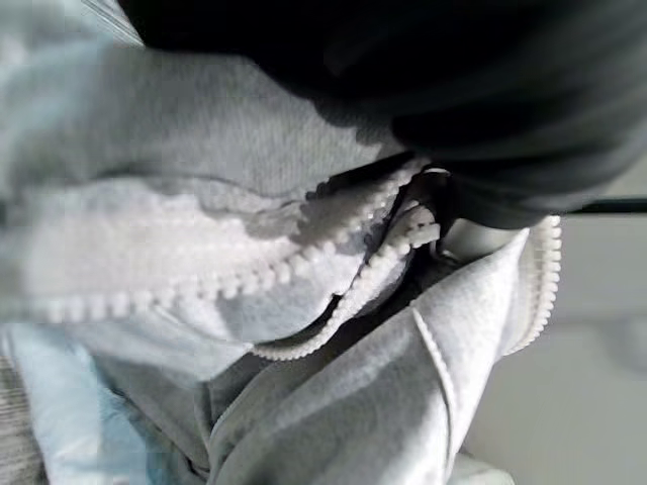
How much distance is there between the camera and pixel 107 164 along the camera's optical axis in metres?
0.066

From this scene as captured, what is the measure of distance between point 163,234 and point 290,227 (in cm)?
3.0

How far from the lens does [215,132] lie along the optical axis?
0.216ft

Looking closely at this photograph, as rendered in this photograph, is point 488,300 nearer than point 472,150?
No

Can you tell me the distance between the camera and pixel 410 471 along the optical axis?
0.088 metres

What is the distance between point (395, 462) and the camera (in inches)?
3.47

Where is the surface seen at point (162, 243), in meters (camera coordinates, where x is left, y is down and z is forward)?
(0.040, -0.004, 0.075)

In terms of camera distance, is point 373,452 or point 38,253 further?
point 373,452

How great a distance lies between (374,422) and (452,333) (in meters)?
0.034

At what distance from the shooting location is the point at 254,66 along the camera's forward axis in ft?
0.201

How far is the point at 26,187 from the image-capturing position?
66 millimetres

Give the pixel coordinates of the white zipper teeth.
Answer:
(325, 243)

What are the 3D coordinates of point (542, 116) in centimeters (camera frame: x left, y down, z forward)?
(-3.7, -2.5, 5.6)

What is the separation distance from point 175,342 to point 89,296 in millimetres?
24

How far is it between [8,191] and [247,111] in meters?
0.053

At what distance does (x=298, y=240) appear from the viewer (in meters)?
0.078

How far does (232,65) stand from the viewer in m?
0.062
